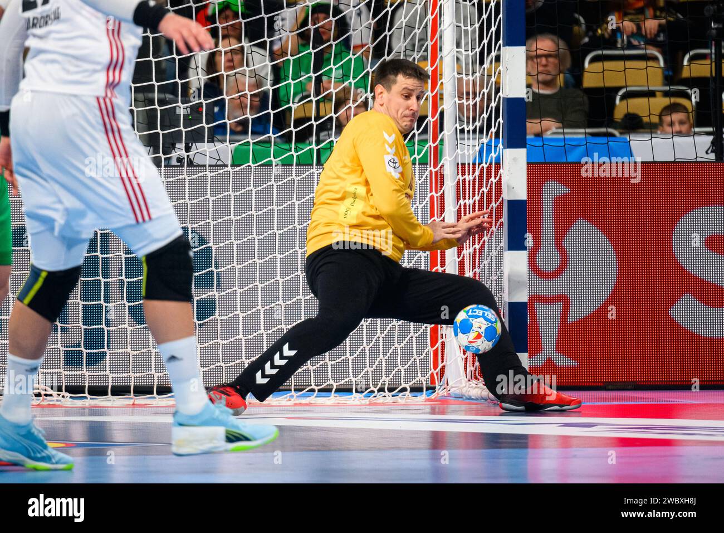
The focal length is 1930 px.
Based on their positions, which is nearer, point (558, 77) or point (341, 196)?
point (341, 196)

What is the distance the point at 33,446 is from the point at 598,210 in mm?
6681

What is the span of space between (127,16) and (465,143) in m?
5.81

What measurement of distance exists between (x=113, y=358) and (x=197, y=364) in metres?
6.08

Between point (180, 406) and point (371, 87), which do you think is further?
point (371, 87)

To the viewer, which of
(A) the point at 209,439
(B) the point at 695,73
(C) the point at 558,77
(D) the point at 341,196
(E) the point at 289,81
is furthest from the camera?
(B) the point at 695,73

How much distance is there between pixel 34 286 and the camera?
5.41 metres

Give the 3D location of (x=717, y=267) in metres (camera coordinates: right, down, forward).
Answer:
(2.14, 0.01, 11.65)

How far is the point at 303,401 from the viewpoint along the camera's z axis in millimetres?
10430

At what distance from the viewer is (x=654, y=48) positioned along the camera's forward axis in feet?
56.4

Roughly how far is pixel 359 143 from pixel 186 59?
5890mm

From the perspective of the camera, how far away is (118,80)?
205 inches

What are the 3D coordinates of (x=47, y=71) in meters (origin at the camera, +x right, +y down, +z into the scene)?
(-0.84, -0.52, 5.14)

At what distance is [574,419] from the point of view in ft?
27.3

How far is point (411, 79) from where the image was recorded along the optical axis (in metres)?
8.19

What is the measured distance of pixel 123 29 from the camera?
522cm

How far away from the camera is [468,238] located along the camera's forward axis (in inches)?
345

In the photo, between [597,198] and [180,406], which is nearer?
[180,406]

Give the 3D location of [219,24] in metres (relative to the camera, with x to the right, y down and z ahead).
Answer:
(-0.85, -1.45, 11.54)

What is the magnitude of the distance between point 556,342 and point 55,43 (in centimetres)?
678

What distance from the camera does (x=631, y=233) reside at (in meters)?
11.6

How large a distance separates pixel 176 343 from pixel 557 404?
4.05 m

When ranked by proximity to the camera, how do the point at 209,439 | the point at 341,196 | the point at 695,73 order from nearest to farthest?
the point at 209,439 < the point at 341,196 < the point at 695,73
